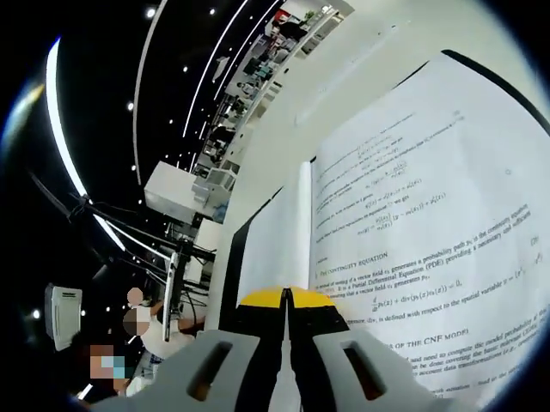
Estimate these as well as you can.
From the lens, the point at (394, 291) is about 6.7 cm away.
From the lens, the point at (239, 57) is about 437.6 cm away.
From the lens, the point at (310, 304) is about 8.6 cm away.
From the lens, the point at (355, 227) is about 10.3 cm away.
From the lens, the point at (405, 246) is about 7.1 cm away.
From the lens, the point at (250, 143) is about 79.5 cm away.
